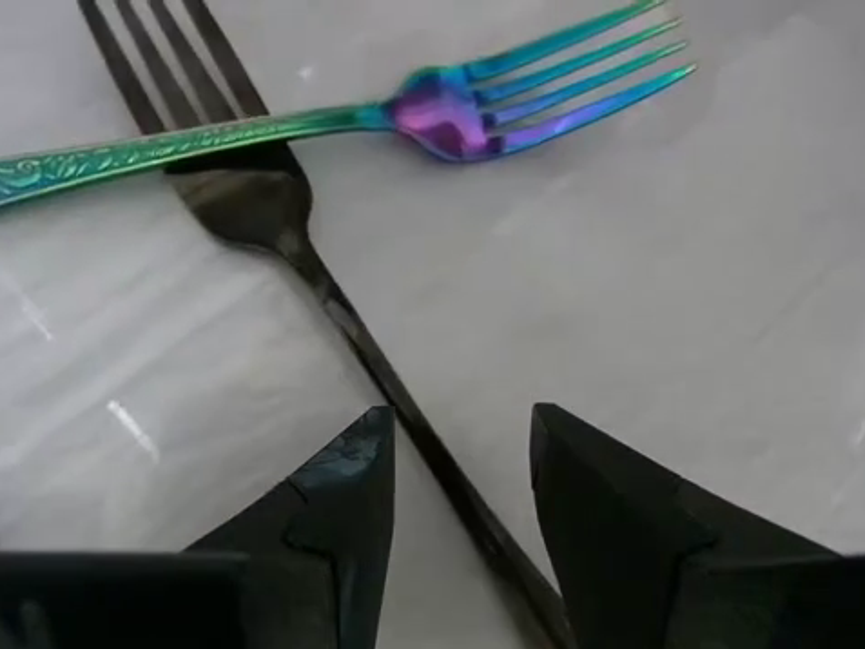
Query: How much approach distance remains between the fingertips and the iridescent teal fork at [269, 125]? Measure in metres.
Result: 0.035
Query: What left-right shift would put the TCP in line with the iridescent teal fork at [269, 125]? Measure in metres. Use signs: + is left.
Result: 0.038
Query: image from the wrist: is it up or down to get on the iridescent teal fork at [269, 125]
Result: up
Query: How far does the hand have to reach forward to get level with the black fork at [291, 236]? Measure in metres.
Result: 0.027
Query: What left-right shift would put the TCP in line with the black fork at [291, 236]? Measure in metres. Count left as positive.
Result: 0.033
